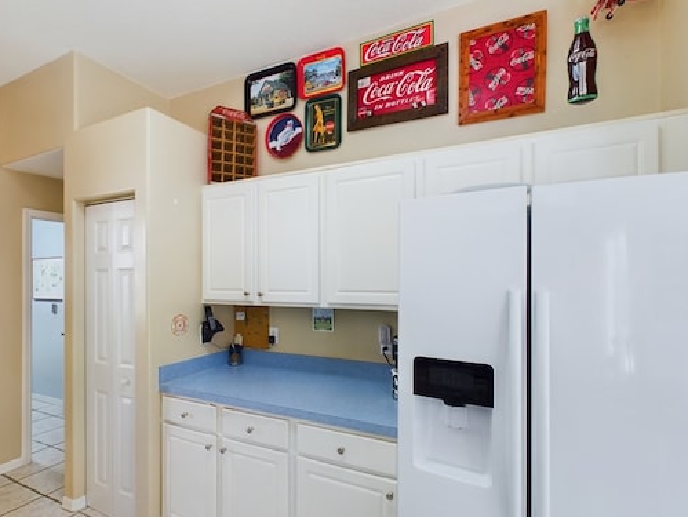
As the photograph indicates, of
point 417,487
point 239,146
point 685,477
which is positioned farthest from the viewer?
point 239,146

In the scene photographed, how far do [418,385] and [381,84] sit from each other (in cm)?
181

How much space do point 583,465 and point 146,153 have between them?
2.33 m

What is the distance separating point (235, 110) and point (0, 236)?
2089 millimetres

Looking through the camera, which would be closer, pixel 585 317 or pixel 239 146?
pixel 585 317

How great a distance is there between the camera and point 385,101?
2259 mm

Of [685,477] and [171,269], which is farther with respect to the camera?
[171,269]

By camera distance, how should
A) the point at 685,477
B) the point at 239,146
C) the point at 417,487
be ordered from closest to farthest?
1. the point at 685,477
2. the point at 417,487
3. the point at 239,146

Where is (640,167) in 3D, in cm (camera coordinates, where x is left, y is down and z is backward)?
(-112, -34, -146)

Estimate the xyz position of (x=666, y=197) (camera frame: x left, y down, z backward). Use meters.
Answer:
(-0.74, -0.14, -0.89)

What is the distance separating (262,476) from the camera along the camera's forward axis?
1790 millimetres

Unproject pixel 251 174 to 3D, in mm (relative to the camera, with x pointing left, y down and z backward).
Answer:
(640, -577, -2607)

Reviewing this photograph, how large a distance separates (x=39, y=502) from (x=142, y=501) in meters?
1.00

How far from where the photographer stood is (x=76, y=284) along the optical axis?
238cm

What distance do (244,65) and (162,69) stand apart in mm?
605

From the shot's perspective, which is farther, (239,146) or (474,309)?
(239,146)

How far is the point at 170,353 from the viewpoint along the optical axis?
7.16 ft

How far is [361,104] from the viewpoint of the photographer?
2.32m

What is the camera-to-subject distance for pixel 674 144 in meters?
1.42

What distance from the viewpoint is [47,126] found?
2574mm

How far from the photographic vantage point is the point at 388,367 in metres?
2.13

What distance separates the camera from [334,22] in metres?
2.23

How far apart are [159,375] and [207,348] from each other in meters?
0.38
